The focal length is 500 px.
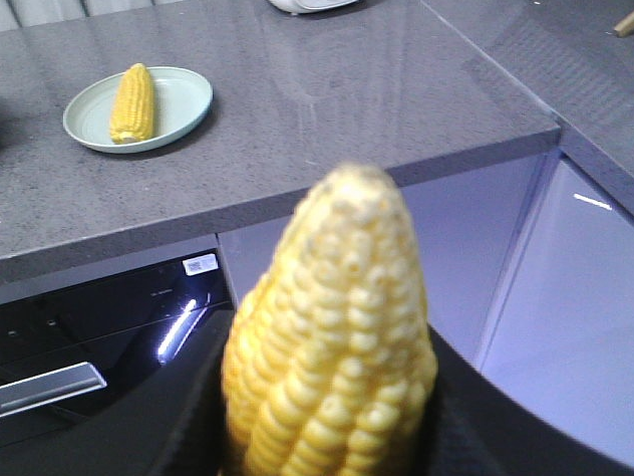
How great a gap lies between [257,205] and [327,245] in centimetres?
52.0

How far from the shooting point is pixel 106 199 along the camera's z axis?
597 mm

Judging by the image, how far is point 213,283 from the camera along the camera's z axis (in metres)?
0.70

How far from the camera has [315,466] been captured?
0.08m

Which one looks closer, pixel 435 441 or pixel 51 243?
pixel 435 441

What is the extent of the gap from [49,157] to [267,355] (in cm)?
69.9

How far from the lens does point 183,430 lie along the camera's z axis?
7.1 cm

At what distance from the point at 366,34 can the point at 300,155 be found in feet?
1.18

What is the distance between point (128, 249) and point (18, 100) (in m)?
0.37

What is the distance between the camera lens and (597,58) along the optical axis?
76.2 cm

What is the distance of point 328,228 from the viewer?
0.253 ft

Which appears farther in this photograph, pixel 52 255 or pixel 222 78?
pixel 222 78

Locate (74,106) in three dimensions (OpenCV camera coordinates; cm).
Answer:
(-34.4, -18.6, 70.8)

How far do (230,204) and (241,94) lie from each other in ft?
0.81

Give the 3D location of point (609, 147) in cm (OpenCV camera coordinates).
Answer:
(36.5, -11.4, 62.0)

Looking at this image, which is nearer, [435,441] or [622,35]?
[435,441]

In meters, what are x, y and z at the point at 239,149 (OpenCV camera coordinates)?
(-0.102, -0.118, 0.653)

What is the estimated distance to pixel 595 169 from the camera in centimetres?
64.5

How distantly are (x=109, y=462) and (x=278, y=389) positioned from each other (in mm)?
28

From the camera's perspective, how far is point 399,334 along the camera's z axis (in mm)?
80

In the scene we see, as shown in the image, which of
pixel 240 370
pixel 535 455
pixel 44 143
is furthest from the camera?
pixel 44 143

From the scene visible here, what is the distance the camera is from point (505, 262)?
70.8 cm

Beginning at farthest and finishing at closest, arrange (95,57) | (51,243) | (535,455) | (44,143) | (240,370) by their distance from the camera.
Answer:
(95,57) → (44,143) → (51,243) → (240,370) → (535,455)
